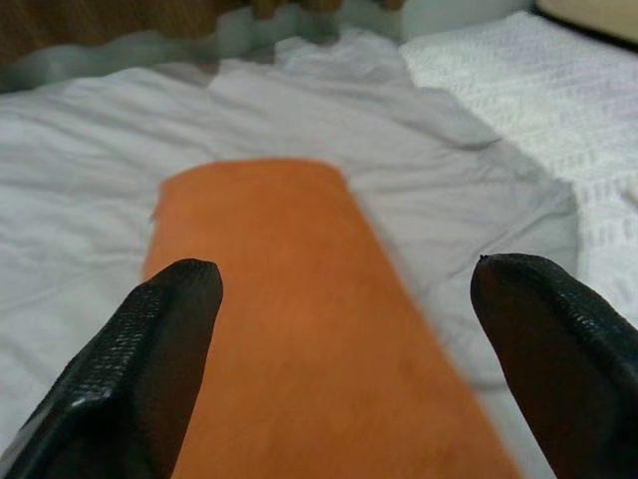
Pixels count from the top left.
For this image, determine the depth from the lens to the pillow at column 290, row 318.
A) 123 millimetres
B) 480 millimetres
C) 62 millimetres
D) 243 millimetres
D
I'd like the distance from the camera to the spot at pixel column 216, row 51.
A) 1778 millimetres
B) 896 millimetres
B
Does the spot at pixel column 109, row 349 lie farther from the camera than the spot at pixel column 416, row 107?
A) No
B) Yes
A
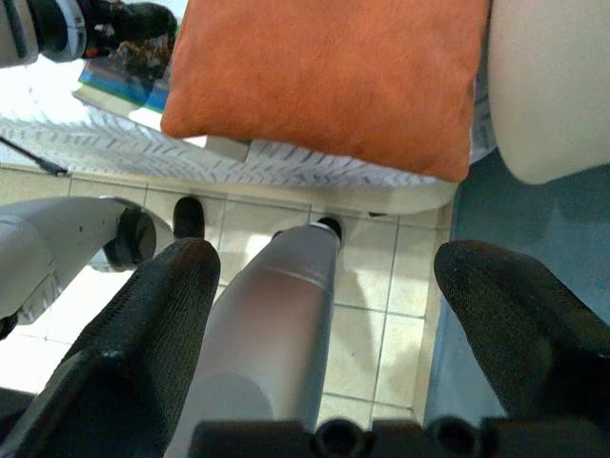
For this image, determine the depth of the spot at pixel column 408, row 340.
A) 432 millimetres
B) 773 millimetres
B
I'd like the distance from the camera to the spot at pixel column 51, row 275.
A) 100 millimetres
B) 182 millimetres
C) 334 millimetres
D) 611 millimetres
C
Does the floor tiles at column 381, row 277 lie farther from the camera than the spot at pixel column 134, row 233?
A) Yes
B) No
A
